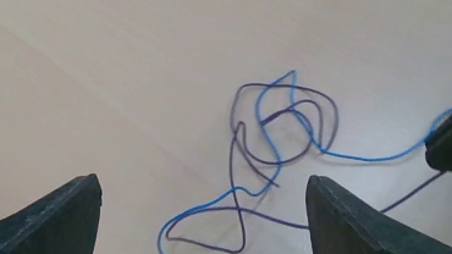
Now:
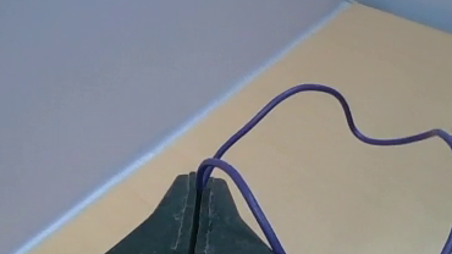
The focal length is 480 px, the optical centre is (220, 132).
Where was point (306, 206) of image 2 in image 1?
[229, 11]
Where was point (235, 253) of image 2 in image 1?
on the gripper
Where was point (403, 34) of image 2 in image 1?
out of view
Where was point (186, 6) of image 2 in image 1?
out of view
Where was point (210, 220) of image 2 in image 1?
on the gripper
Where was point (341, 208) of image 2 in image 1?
[281, 10]
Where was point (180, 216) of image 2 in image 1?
on the gripper
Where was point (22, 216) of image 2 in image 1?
out of view
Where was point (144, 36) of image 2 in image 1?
out of view
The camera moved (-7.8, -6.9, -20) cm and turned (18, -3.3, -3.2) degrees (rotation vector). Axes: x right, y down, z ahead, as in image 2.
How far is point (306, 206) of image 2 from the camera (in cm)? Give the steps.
Same point in image 1: (229, 11)
Lens distortion: small
Without the rotation = (229, 11) rotated by (-18, 3.3, 3.2) degrees = (259, 166)
Shift in x = 259 - 306 = -47 px
Pixels from centre = 259 - 220 = 39 px
Depth = (focal length · move right - pixels from centre · move ahead) / shift = (480 · (-7.8) - 39 · (-20)) / (-47) = (-3744 - (-780)) / (-47) = -2964 / (-47) = 63.1 cm
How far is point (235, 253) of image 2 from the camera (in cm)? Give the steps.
Same point in image 1: it moves with the camera, so can't triangulate
Depth by eye ≈ 8.5 cm
